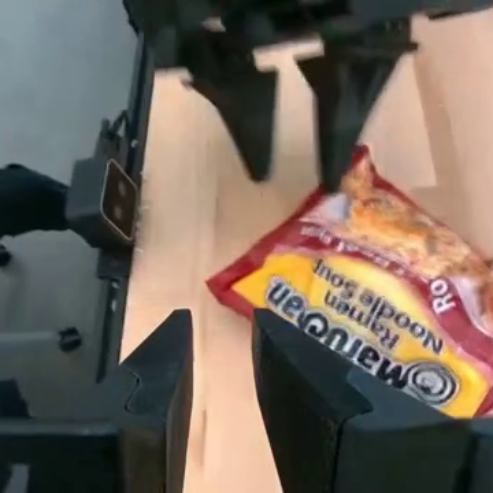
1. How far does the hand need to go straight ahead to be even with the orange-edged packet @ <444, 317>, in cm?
approx. 7.4 cm
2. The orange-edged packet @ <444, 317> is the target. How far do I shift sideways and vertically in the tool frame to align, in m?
right 0.102 m / down 0.039 m
